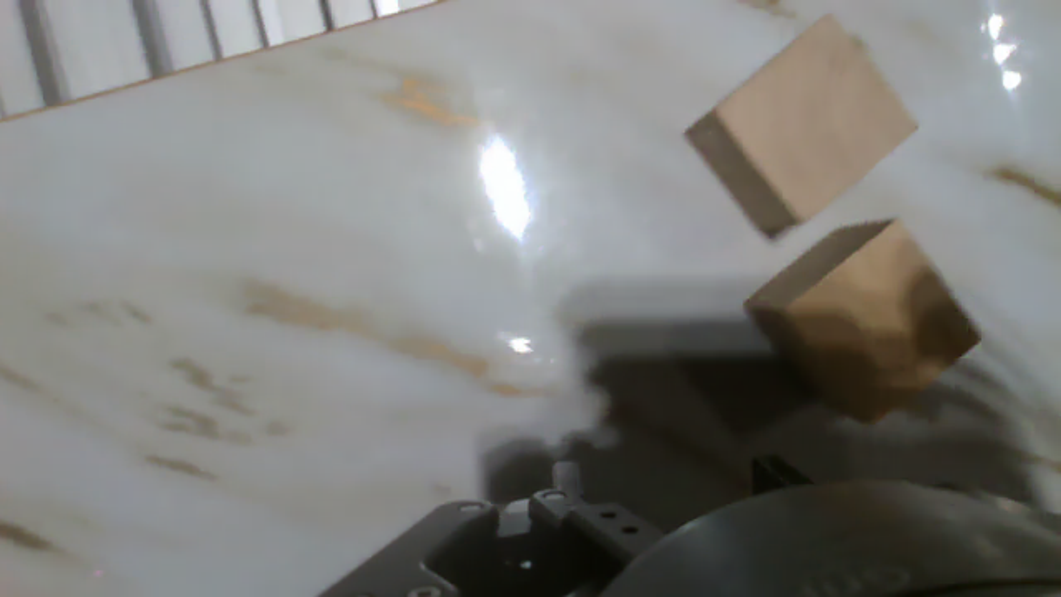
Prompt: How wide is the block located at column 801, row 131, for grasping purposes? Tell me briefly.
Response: Roughly 0.064 metres.

